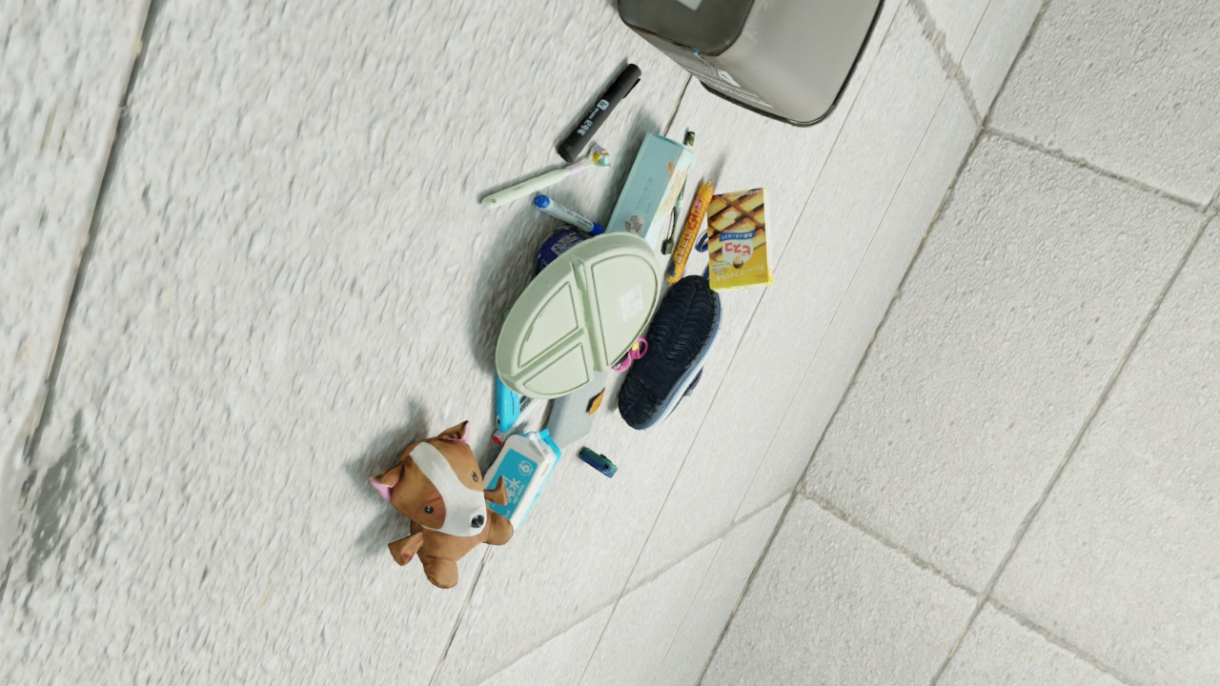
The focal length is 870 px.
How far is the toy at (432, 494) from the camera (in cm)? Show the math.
Opposite edges: (385, 470), (456, 585)
True span ≈ 14.6 cm
Span in the image = √((456 − 385)² + (585 − 470)²) = 135 px
Depth = focal length × true span ÷ span in the image = 870 × 14.6 ÷ 135 = 94.1 cm
